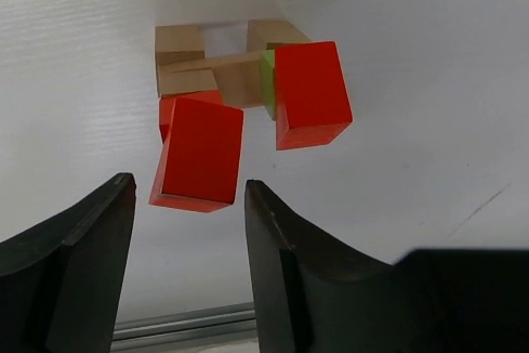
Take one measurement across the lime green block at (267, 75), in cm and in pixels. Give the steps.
True span: about 2.9 cm
Opposite edges: (267, 50), (269, 114)
Span in the image = sqrt((269 - 267)^2 + (114 - 50)^2) = 64 px
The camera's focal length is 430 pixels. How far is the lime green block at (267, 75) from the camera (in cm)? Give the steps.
Distance from the camera = focal length * true span / span in the image = 430 * 2.9 / 64 = 19.5 cm
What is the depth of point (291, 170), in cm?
30.5
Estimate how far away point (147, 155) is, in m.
0.288
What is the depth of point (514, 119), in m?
0.302
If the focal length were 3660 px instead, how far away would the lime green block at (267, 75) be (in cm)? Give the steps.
Distance from the camera = focal length * true span / span in the image = 3660 * 2.9 / 64 = 165.8 cm
